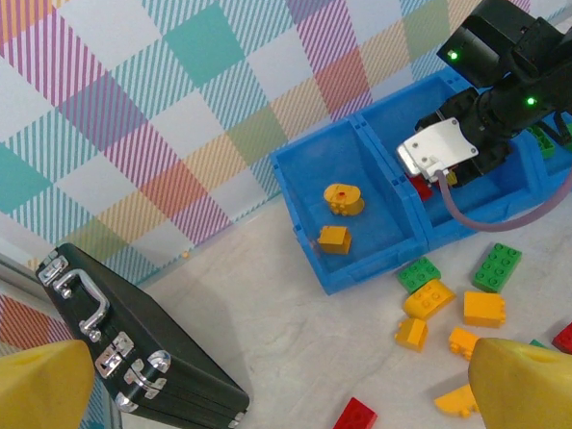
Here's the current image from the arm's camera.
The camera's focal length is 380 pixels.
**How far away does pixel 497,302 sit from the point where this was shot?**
0.446 m

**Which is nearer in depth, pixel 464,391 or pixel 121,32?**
pixel 464,391

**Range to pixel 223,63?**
0.560 m

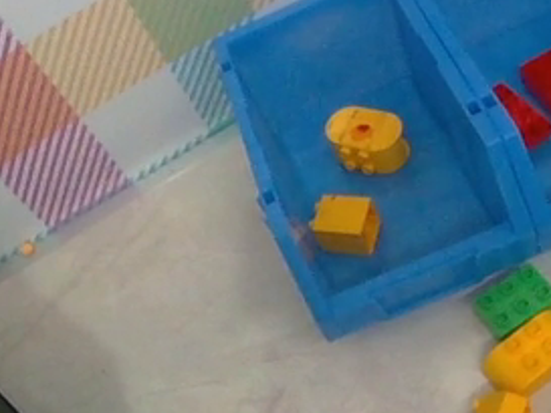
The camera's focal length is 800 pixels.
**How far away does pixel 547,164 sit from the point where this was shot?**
0.584 m

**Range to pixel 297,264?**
0.506 m

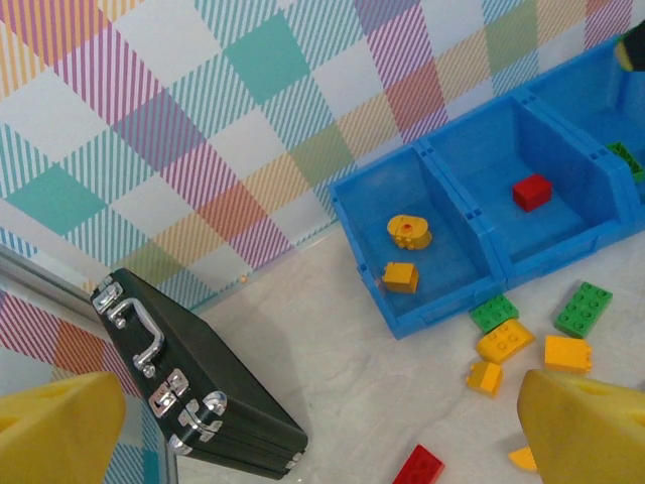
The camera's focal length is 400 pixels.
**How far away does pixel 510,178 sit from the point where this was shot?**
0.610 m

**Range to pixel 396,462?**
0.459 m

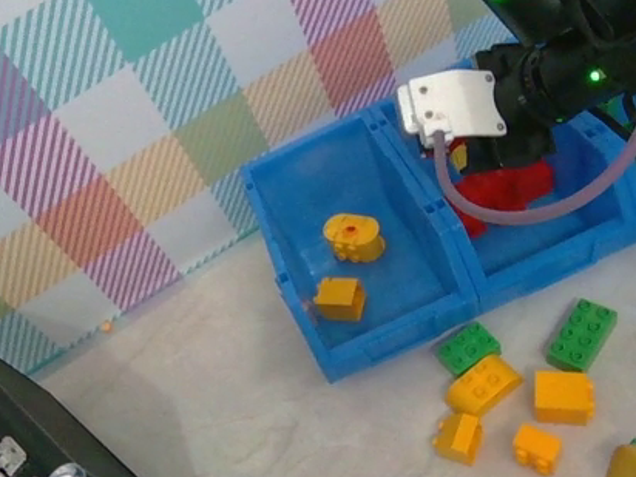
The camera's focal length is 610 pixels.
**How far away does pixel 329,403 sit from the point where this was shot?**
0.574 m

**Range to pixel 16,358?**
0.720 m

